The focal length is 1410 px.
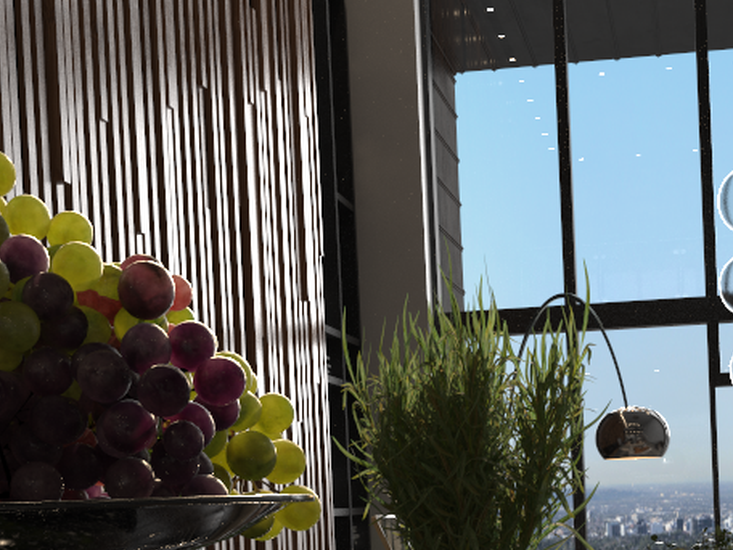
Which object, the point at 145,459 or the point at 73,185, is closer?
the point at 145,459

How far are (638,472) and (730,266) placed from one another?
3.68m

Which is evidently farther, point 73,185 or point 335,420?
point 335,420

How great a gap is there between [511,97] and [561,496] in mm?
8247

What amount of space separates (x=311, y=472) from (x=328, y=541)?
427 millimetres

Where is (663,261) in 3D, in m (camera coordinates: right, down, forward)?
(1.82, -0.09, 8.66)

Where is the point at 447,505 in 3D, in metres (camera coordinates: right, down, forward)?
(0.05, 0.15, 0.93)

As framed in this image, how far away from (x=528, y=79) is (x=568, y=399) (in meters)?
8.22

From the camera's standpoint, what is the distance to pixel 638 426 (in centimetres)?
576

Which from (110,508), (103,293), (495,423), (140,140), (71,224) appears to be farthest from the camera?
(140,140)

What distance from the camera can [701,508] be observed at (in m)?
8.38

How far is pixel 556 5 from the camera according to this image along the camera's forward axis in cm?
894

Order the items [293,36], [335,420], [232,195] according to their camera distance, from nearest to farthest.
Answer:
[232,195], [293,36], [335,420]

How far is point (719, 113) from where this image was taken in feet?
28.6

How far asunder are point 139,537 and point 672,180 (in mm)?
8399

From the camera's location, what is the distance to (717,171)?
8.66 m

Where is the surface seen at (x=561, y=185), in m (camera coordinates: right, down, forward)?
(1.20, -0.54, 8.77)

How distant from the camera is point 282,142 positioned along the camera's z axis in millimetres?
6851

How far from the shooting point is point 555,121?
8.95 meters

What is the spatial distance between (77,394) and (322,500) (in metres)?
6.33

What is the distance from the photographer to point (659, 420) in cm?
582

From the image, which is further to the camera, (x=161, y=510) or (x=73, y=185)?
(x=73, y=185)

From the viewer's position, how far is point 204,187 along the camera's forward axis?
5750mm
